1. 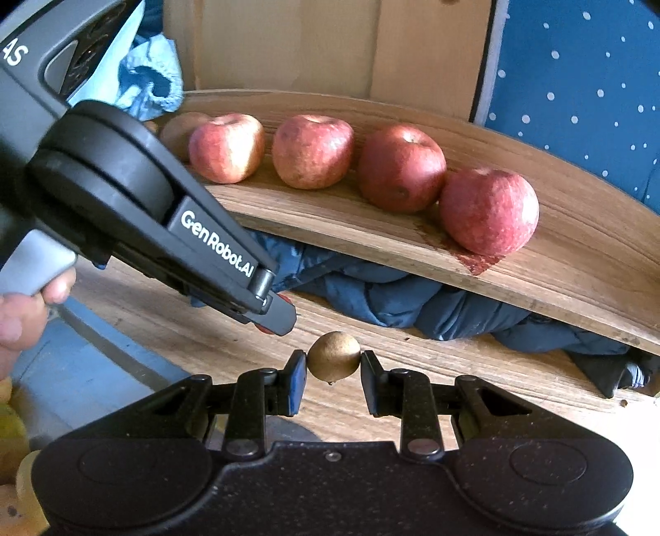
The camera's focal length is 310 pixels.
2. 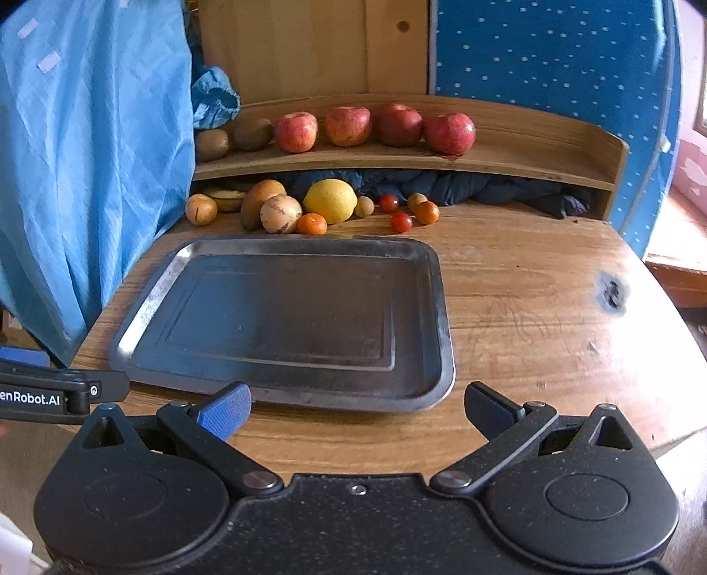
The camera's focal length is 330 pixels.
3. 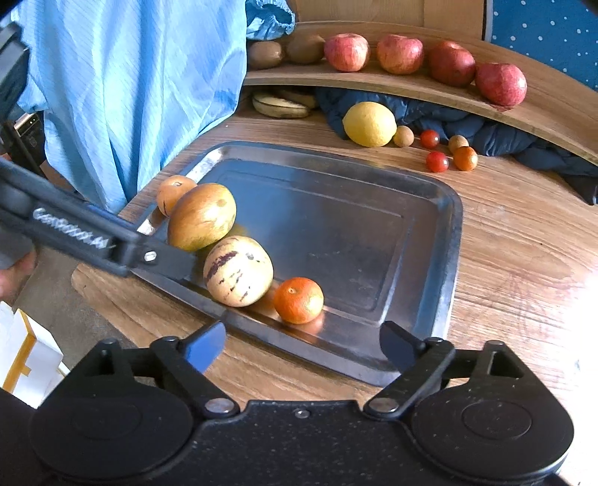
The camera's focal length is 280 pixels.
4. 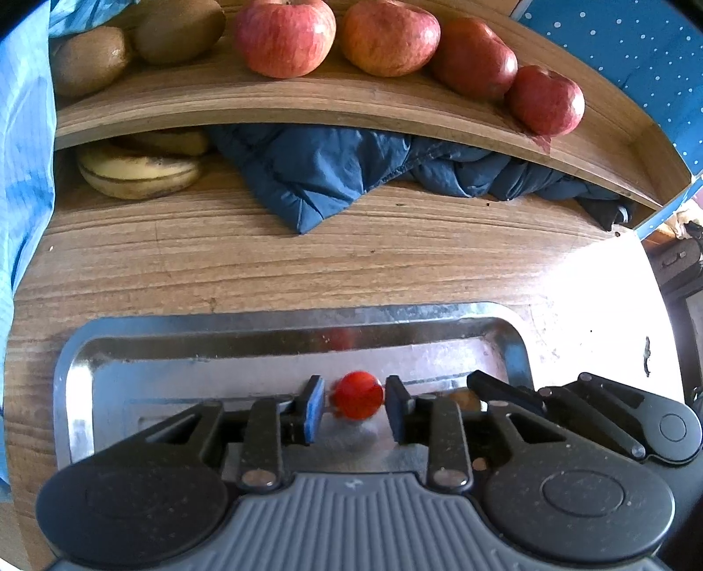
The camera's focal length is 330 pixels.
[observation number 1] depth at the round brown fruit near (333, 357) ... 0.138 m.
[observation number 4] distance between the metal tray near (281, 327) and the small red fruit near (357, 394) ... 0.051 m.
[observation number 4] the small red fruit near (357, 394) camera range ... 0.158 m.
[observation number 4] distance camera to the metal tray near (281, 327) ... 0.164 m.
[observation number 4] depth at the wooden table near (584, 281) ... 0.259 m.
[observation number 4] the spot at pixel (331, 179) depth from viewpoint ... 0.198 m.
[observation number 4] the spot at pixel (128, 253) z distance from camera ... 0.171 m.
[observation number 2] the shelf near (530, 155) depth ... 0.417 m.
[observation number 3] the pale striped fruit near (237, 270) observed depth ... 0.177 m.
